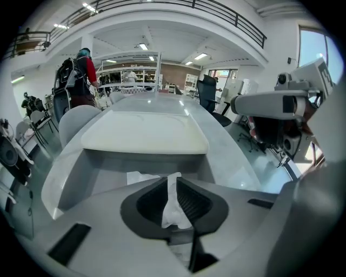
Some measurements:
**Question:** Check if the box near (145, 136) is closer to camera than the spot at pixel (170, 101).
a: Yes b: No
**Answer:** a

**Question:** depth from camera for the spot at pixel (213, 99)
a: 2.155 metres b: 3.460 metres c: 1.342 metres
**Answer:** c

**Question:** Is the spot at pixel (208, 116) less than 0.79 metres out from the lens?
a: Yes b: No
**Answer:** a

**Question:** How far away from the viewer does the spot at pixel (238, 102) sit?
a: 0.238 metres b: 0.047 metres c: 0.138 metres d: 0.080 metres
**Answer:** d

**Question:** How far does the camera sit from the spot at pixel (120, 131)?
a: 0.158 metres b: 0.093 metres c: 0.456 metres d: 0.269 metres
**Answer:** a

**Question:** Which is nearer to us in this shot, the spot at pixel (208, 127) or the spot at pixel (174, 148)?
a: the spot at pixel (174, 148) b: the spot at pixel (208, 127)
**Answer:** a

